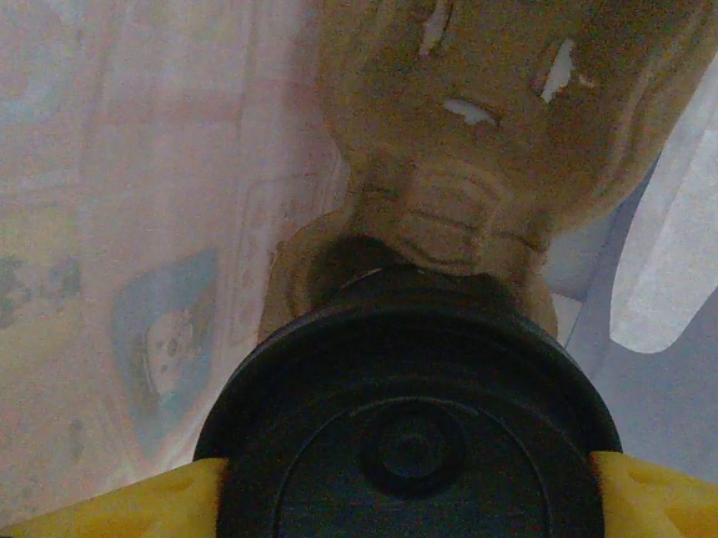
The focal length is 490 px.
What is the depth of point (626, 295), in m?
0.206
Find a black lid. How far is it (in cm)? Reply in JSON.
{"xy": [408, 433], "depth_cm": 7.9}
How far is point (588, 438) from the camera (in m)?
0.088
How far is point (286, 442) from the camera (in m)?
0.076
